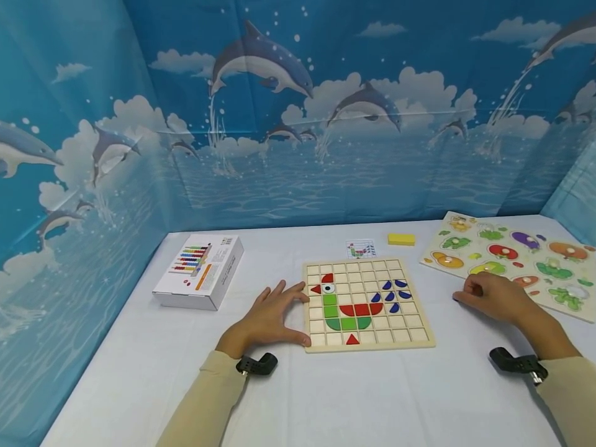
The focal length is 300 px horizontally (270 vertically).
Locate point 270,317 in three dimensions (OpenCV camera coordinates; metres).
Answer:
(-0.049, 0.187, 0.529)

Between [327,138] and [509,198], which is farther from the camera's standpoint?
[509,198]

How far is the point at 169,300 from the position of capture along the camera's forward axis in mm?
605

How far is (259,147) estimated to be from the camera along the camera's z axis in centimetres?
64.3

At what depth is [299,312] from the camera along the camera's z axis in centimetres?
58.6

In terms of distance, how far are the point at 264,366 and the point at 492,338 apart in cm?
38.7

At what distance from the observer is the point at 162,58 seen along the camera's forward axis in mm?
521

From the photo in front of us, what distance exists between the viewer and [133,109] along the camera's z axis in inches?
22.96

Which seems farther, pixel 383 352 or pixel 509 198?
pixel 509 198

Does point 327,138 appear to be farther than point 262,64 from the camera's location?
Yes

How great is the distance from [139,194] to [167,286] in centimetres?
23.3

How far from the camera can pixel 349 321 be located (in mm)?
555

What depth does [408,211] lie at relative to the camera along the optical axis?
2.602 feet

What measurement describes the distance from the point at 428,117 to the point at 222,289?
1.948 ft

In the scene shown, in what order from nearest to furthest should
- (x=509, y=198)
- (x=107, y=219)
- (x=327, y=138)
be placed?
(x=107, y=219) < (x=327, y=138) < (x=509, y=198)

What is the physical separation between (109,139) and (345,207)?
55.0 cm

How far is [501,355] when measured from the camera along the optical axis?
45.2cm

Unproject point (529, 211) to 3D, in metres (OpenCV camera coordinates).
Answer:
(0.609, -0.036, 0.774)

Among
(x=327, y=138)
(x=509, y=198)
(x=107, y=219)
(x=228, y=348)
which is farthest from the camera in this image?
(x=509, y=198)

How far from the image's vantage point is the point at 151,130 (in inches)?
24.72

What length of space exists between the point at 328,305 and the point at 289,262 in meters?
0.160

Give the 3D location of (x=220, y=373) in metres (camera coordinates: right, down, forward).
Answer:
(-0.116, 0.252, 0.446)

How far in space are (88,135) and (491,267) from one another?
2.617ft
